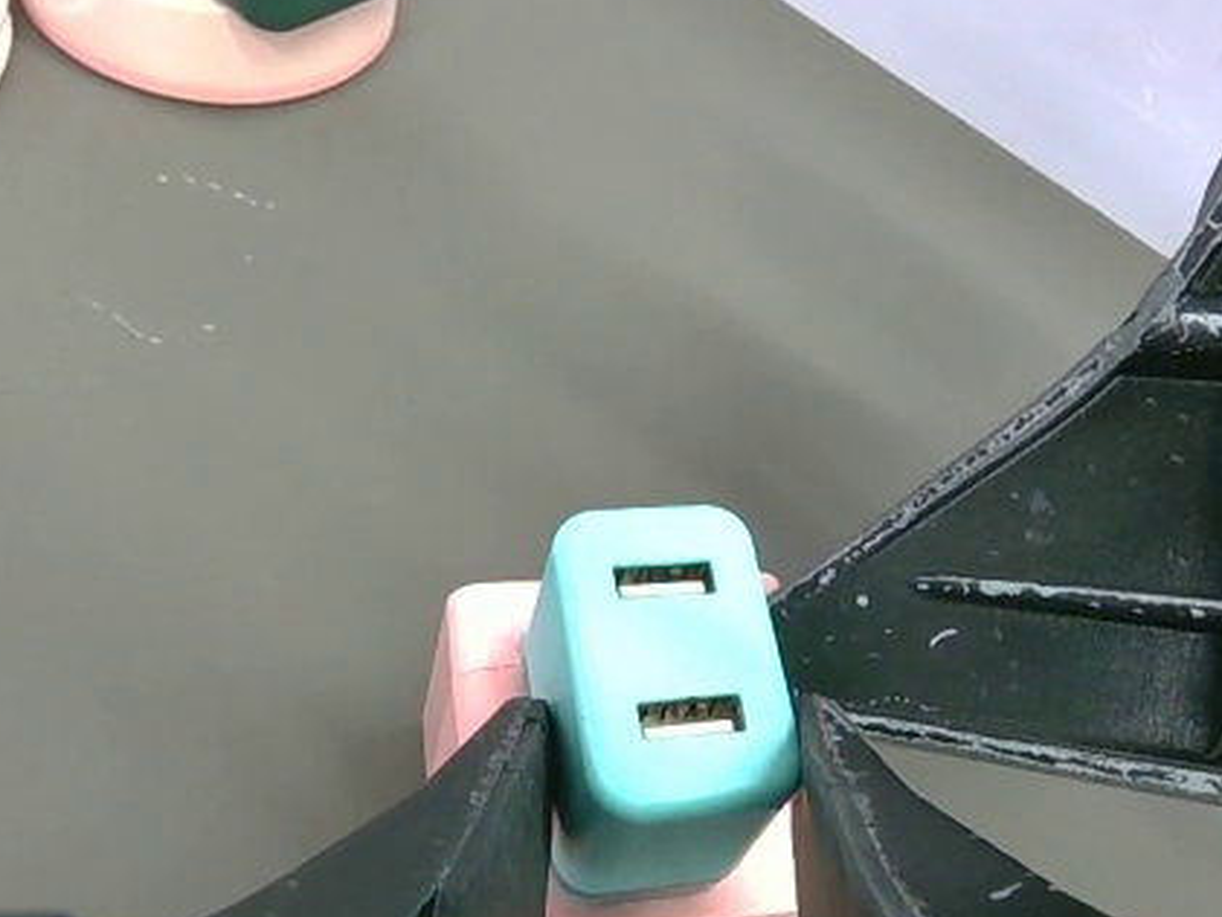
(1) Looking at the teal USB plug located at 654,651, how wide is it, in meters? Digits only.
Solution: 0.027
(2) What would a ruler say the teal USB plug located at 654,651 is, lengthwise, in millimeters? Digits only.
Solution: 49
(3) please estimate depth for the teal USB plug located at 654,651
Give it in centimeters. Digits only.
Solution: 13.2
